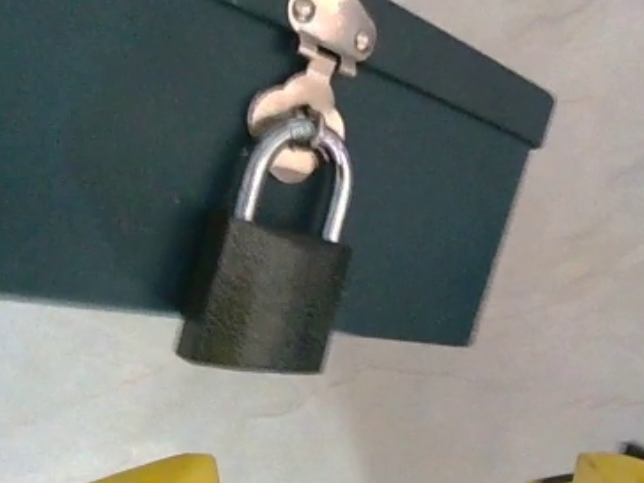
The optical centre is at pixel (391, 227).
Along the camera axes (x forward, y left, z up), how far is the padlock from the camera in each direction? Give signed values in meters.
(0.134, 0.024, -0.013)
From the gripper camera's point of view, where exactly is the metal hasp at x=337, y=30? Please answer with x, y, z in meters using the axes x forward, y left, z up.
(0.141, 0.011, 0.040)
